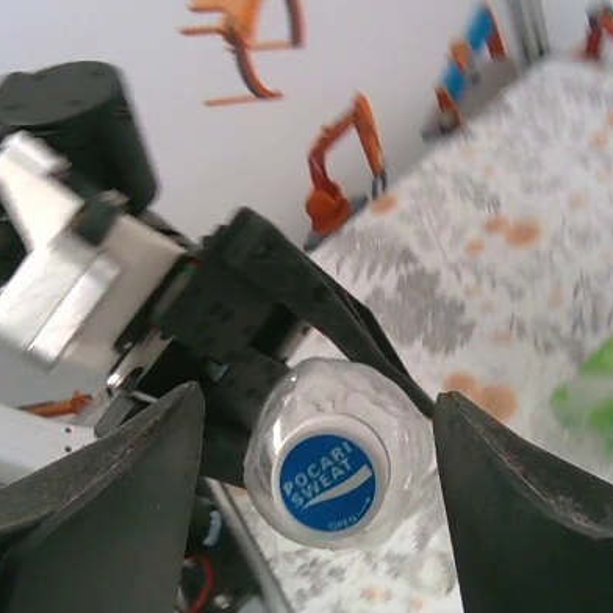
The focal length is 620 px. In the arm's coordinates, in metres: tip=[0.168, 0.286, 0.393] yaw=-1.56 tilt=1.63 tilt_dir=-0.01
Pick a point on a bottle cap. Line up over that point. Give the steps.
Bottle cap: at (330, 469)
Where the gripper would land: (332, 419)
Error right in the picture ≈ -0.003 m
Error up in the picture ≈ -0.011 m
Picture right, in the arm's axes = (cos(yaw), sin(yaw)) = (cos(-1.56), sin(-1.56)) = (0.011, -1.000)
Picture up, in the arm's axes = (-sin(yaw), cos(yaw)) = (1.000, 0.011)
Move = error right × picture right + error up × picture up = -0.003 × (0.011, -1.000) + (-0.011) × (1.000, 0.011) = (-0.011, 0.003) m
New position = tip + move = (0.168, 0.286) + (-0.011, 0.003) = (0.157, 0.289) m
Distance to move = √((-0.011)² + 0.003²) = 0.011 m
Lined up before the move (within 0.02 m)? 0.011 < 0.02, so yes
